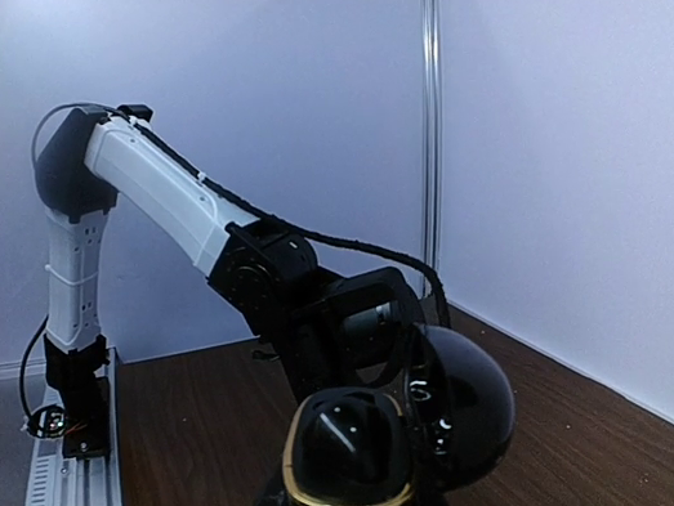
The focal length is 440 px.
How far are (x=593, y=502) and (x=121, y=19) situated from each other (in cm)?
98.1

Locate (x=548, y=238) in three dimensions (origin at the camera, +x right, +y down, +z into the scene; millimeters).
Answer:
(373, -24, 712)

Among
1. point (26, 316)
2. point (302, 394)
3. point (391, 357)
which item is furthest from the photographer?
point (26, 316)

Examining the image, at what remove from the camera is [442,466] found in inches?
2.89

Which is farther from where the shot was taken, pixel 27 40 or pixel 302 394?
pixel 27 40

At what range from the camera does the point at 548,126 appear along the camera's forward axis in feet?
2.199

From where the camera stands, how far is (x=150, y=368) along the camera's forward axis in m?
0.697

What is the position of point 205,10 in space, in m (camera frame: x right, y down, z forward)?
(-0.235, -0.431, 0.674)

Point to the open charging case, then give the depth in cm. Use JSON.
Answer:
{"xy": [347, 449], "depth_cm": 6.8}

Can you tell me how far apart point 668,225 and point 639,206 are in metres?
0.055

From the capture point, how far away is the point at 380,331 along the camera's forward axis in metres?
0.318

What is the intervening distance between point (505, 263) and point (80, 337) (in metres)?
0.746

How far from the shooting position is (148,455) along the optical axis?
493 millimetres

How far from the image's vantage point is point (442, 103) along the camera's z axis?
35.89 inches

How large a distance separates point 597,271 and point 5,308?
103.2 cm

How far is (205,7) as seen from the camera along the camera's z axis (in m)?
0.672

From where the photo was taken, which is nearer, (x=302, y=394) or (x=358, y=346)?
(x=358, y=346)

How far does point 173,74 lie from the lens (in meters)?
0.683
